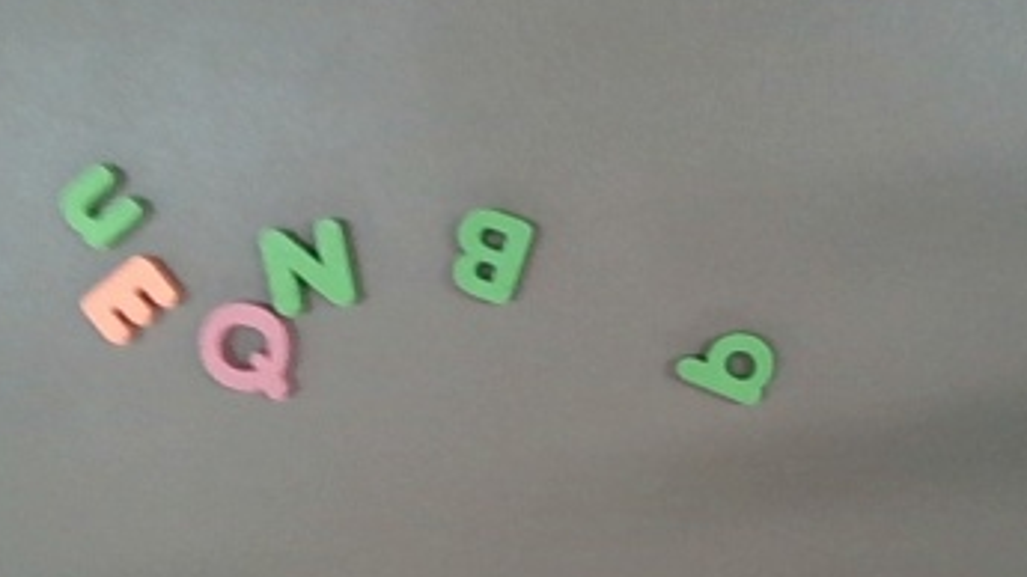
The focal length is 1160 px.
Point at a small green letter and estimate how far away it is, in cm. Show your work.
Position in the image: (495, 239)
Opposite edges: (477, 300), (502, 211)
Size in the image = sqrt((502 - 477)^2 + (300 - 211)^2) = 92 px
Actual size: about 3.3 cm
Distance = focal length * actual size / size in the image = 1160 * 3.3 / 92 = 41.6 cm
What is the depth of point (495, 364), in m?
0.432
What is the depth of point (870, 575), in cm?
45.1
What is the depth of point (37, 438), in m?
0.439
